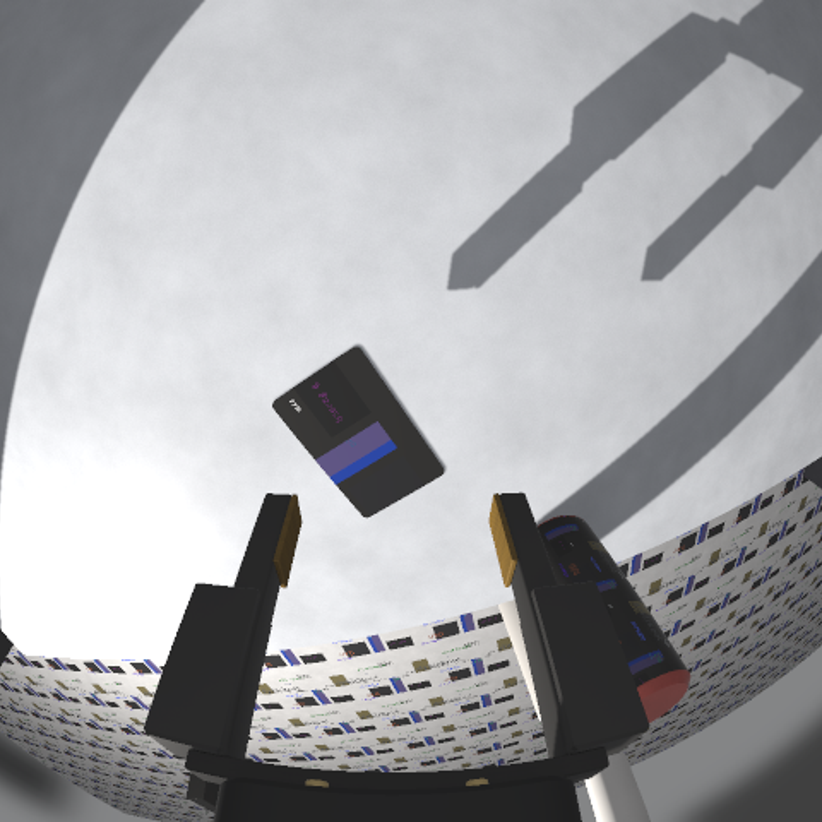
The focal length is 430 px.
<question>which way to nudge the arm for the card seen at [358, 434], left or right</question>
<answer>left</answer>
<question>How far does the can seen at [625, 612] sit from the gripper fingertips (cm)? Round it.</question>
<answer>approximately 13 cm</answer>
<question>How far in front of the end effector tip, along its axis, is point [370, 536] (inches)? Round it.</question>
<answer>approximately 2 in</answer>
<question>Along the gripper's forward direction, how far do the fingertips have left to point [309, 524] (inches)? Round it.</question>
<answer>approximately 2 in</answer>
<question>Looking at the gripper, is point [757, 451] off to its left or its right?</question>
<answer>right</answer>
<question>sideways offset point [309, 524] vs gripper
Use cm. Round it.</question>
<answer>left: 5 cm</answer>
